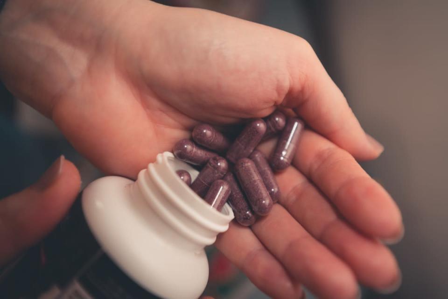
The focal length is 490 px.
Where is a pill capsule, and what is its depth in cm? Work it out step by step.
Pixel: (253, 186)
Opposite edges: (240, 159), (266, 214)
Size in the image = √((266 - 240)² + (214 - 159)²) = 61 px
Physical size ≈ 2.2 cm
Distance from the camera = focal length × physical size / size in the image = 490 × 2.2 / 61 = 17.7 cm
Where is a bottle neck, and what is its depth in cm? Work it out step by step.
Pixel: (179, 204)
Opposite edges: (148, 166), (213, 242)
Size in the image = √((213 - 148)² + (242 - 166)²) = 100 px
Physical size ≈ 3.1 cm
Distance from the camera = focal length × physical size / size in the image = 490 × 3.1 / 100 = 15.2 cm
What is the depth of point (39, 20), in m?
0.19
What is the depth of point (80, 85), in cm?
18.6
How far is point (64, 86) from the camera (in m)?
0.19
